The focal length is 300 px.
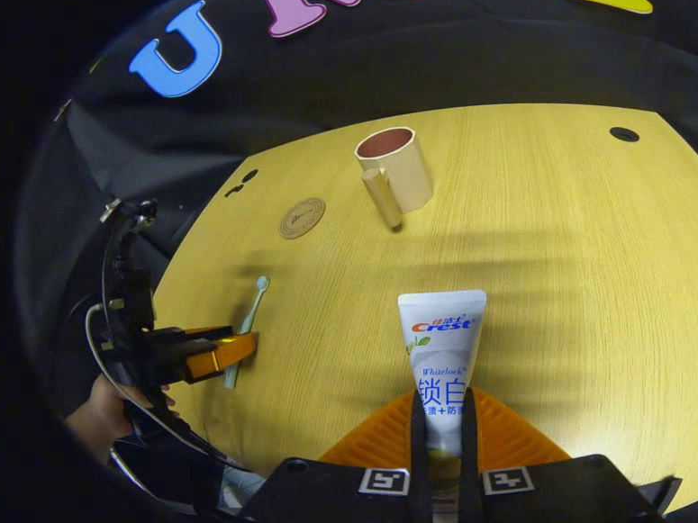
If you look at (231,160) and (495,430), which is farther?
(231,160)

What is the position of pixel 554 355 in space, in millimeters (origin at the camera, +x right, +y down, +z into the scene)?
(169, 94, 188)

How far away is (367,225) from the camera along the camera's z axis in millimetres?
396

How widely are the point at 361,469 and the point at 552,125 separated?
558mm

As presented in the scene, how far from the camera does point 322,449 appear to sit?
0.793 ft

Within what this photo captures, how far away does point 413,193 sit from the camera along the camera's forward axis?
0.351 meters

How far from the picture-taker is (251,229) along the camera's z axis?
0.548 metres

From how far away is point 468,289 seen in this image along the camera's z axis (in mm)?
268

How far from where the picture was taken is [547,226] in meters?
0.261

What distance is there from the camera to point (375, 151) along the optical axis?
362 mm

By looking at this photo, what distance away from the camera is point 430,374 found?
0.122 meters

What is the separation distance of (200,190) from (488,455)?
108.8 centimetres

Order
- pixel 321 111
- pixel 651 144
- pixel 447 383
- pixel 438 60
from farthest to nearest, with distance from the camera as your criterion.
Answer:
pixel 321 111, pixel 438 60, pixel 651 144, pixel 447 383

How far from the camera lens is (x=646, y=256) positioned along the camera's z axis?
0.177m

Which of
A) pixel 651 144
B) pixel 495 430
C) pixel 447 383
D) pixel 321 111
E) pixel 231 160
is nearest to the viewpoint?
pixel 495 430

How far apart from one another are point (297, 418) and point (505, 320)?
252mm

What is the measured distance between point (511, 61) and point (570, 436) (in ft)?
1.998

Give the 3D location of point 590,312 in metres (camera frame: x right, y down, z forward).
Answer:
(0.212, 0.055, 0.188)

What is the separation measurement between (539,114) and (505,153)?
169 millimetres

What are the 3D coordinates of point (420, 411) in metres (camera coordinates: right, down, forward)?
(0.026, 0.075, 0.109)

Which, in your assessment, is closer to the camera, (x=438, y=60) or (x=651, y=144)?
(x=651, y=144)

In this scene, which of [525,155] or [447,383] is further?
[525,155]

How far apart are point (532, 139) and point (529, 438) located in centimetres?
46.7
